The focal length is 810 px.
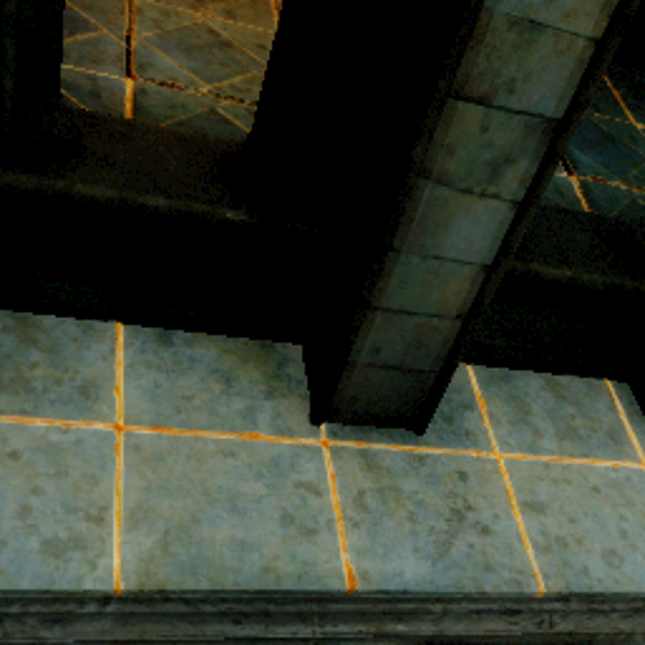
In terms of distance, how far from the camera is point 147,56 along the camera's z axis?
5719mm

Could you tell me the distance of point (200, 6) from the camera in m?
6.51

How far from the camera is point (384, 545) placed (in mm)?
4099

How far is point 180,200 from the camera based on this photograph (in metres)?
4.23

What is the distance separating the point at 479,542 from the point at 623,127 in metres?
4.60

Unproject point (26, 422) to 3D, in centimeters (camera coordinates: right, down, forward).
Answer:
(-146, 52, 404)

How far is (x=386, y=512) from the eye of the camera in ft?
14.0

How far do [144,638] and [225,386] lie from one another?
151 cm

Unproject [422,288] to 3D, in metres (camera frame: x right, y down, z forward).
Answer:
(0.51, -0.14, 4.14)

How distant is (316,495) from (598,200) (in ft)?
11.4

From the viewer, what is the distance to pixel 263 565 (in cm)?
381

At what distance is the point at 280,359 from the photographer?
489 centimetres

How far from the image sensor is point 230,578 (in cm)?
371

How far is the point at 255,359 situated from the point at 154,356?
0.59m

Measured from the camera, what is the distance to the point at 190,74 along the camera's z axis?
5.73m

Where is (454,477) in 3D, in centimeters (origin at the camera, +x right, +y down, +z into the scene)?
(78, 93, 459)

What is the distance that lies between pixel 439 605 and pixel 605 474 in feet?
5.24
